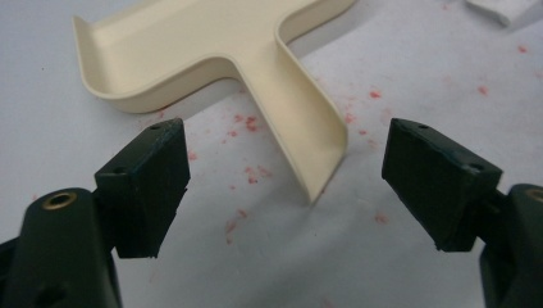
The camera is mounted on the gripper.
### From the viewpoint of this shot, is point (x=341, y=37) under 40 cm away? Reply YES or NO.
YES

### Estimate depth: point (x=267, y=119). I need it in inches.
about 5.2 in

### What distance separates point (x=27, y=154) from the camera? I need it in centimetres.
about 15.8 cm

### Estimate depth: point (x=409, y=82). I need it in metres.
about 0.129 m

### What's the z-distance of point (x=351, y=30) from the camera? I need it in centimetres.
about 14.9 cm

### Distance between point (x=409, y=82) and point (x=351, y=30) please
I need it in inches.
about 1.7 in

